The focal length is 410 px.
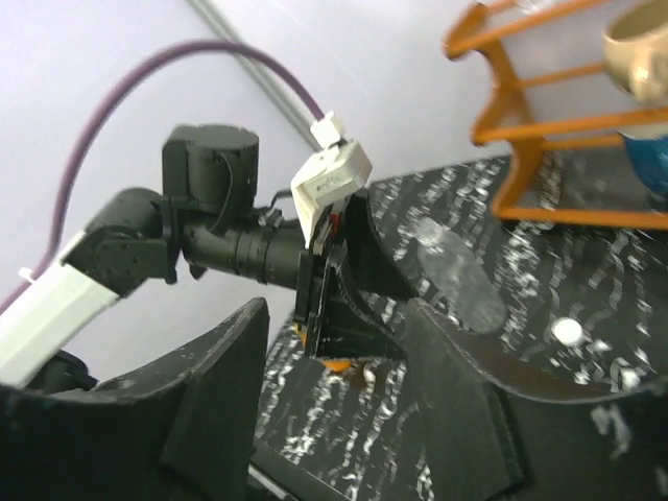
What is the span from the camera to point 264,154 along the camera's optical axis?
100.5 cm

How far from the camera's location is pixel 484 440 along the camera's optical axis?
0.06m

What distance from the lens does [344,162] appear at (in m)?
0.27

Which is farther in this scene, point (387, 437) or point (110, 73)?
point (110, 73)

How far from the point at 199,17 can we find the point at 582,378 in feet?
3.22

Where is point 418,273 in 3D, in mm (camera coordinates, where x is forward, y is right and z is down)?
(778, 152, 36)

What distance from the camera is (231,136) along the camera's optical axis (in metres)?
0.32

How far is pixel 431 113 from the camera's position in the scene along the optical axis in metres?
0.85

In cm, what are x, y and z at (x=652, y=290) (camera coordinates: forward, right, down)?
(49.3, 38.4, 4.4)

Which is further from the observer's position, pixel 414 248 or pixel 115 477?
pixel 414 248

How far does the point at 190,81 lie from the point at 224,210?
0.70 meters

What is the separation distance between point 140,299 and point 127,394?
2.743 feet

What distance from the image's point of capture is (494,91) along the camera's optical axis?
0.67m

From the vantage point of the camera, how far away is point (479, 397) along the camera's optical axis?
0.221ft

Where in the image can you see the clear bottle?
(456,267)

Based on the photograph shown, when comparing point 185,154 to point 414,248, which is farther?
point 414,248

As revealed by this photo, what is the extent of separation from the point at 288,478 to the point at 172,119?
73.2cm

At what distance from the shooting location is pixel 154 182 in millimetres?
839
